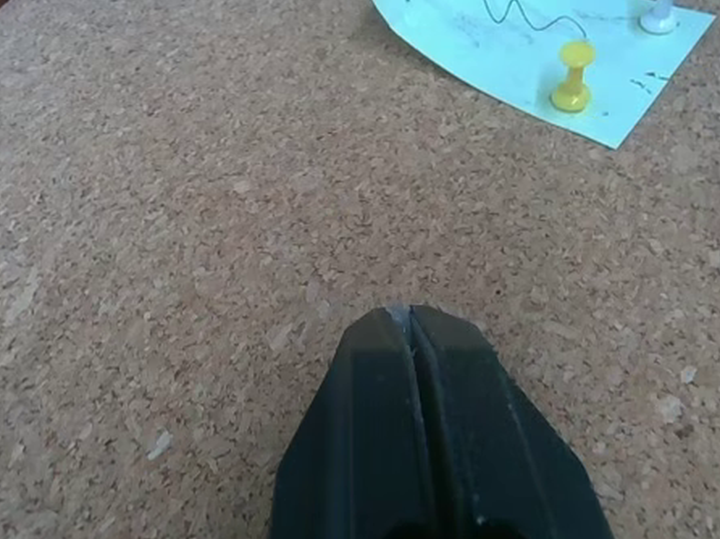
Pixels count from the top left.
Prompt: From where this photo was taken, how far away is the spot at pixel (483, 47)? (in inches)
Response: ~5.8 inches

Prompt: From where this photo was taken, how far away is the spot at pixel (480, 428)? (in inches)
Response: ~2.8 inches

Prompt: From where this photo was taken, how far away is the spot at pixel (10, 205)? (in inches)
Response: ~5.1 inches

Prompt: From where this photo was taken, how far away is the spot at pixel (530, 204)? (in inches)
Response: ~4.7 inches

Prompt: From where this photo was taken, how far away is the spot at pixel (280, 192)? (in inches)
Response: ~5.0 inches

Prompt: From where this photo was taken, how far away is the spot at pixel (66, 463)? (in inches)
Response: ~3.8 inches

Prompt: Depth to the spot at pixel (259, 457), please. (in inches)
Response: ~3.8 inches

